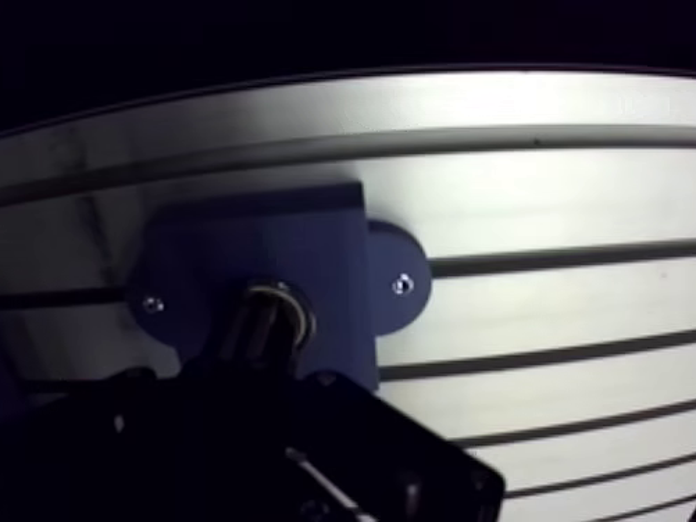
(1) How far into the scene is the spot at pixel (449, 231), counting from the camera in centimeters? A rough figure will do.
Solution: approx. 20 centimeters
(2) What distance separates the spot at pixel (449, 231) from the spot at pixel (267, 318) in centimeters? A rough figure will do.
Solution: approx. 8 centimeters
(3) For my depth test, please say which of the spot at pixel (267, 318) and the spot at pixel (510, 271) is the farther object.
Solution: the spot at pixel (510, 271)
